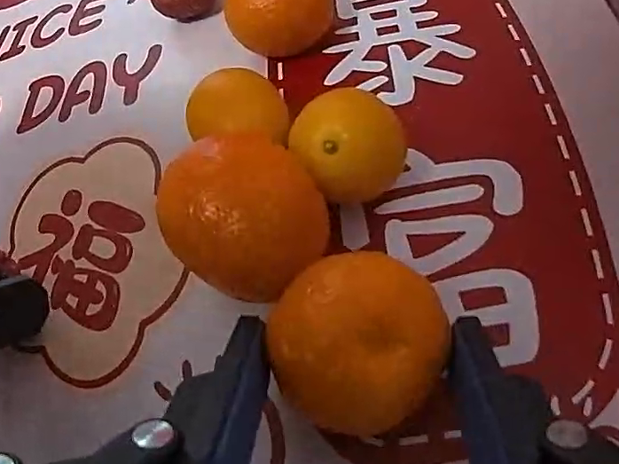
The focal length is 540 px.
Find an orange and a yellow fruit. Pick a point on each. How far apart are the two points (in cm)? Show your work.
Orange: at (239, 208), depth ≈ 12.1 cm
Yellow fruit: at (230, 101), depth ≈ 15.3 cm
Offset in the image plane ≈ 3.2 cm
Depth offset = 15.3 - 12.1 = 3.2 cm
Straight-line distance = sqrt(offset in the image plane^2 + depth offset^2) = sqrt(3.2^2 + 3.2^2) = 4.5 cm
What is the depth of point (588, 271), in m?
0.140
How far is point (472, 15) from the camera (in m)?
0.197
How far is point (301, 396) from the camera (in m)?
0.104
